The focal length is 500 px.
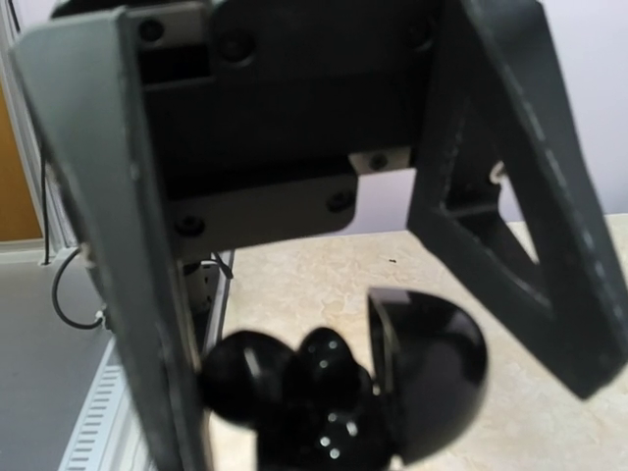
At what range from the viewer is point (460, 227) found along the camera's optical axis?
0.380ft

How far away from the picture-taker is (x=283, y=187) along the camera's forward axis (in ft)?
0.406

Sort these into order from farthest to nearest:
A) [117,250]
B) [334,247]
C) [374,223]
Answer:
[374,223], [334,247], [117,250]

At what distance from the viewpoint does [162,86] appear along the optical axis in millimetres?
103

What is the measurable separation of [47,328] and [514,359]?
0.557 meters

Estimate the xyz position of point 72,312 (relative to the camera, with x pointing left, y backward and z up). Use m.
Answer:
(0.314, -0.623, -0.102)

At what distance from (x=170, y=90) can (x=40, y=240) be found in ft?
2.641

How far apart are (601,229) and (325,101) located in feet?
0.226

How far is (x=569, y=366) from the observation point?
7.7 cm

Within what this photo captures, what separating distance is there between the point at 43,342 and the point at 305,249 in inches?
14.91

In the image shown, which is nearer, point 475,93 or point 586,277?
point 586,277

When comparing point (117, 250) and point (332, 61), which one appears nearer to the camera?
point (117, 250)

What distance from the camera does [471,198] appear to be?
0.396 feet

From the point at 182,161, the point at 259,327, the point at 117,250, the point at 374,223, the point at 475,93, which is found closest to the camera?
the point at 117,250

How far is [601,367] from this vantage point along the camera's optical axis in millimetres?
69

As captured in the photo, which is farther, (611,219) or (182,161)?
(611,219)

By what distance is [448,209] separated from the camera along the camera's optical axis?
0.120m

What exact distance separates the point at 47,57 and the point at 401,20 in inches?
2.73

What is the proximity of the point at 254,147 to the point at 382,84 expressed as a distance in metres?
0.035

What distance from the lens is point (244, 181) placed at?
0.402 ft

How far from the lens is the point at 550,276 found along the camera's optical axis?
0.079m

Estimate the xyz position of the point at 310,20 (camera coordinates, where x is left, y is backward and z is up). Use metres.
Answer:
(0.000, -0.095, 0.043)

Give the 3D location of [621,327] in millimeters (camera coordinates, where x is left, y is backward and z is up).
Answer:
(-46, -65, -13)
